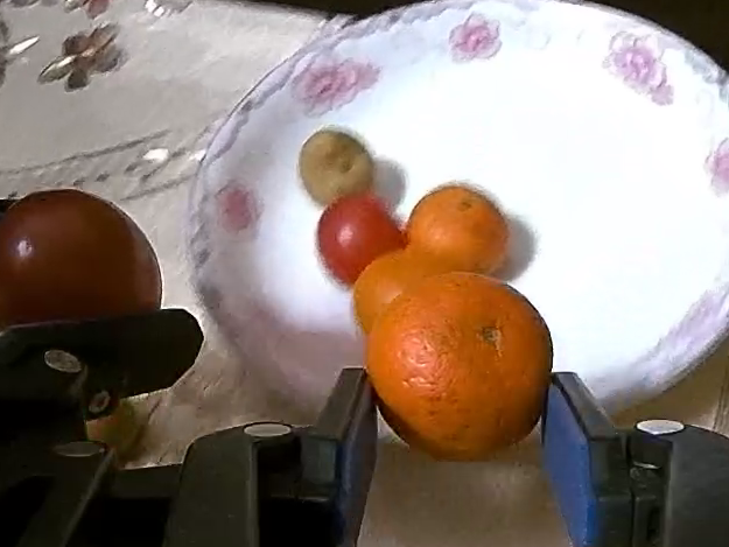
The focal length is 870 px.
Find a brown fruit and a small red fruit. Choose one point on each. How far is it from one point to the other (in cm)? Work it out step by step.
Brown fruit: pixel (333, 165), depth ≈ 27.4 cm
Small red fruit: pixel (355, 237), depth ≈ 25.0 cm
Offset across the image ≈ 2.4 cm
Depth offset = 27.4 − 25.0 = 2.4 cm
Distance = √(offset across the image² + depth offset²) = √(2.4² + 2.4²) = 3.4 cm
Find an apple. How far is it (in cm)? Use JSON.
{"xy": [64, 256], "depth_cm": 16.1}
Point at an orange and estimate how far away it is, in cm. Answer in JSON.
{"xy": [458, 363], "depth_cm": 12.9}
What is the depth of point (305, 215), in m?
0.28
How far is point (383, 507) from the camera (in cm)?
22.1
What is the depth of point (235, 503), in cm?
7.8
